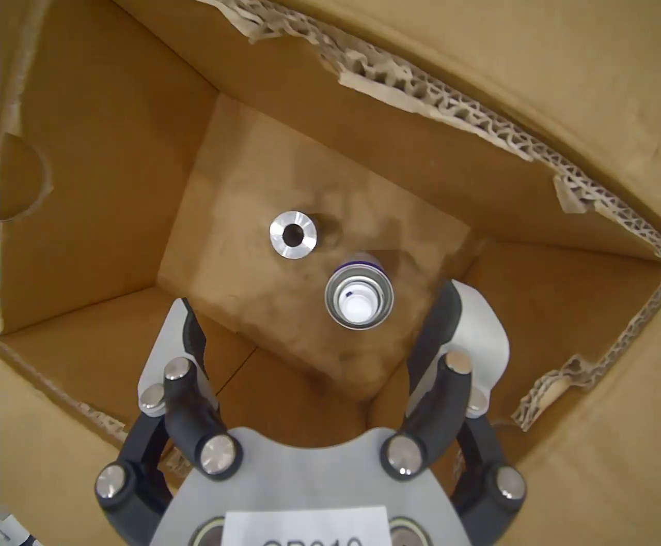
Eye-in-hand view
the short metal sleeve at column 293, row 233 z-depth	229 millimeters.
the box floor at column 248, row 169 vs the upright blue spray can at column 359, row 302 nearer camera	The upright blue spray can.
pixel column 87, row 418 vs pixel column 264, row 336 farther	Pixel column 264, row 336.
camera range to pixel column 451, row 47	77 millimeters.
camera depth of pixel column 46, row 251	169 millimeters.
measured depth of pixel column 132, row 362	204 millimeters.
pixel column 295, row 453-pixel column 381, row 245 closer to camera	Pixel column 295, row 453.
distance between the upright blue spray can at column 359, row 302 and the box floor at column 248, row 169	193 millimeters.
